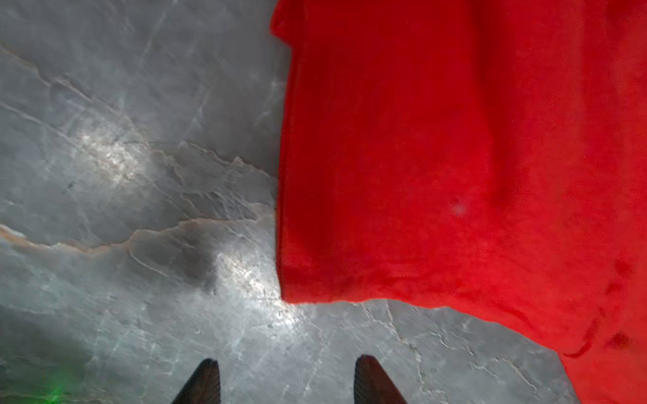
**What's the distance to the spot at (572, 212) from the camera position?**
Roughly 13.9 centimeters.

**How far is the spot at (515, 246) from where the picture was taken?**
The spot at (515, 246) sits about 13.7 centimeters away.

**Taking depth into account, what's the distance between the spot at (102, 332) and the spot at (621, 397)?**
The distance is about 29.5 centimeters.

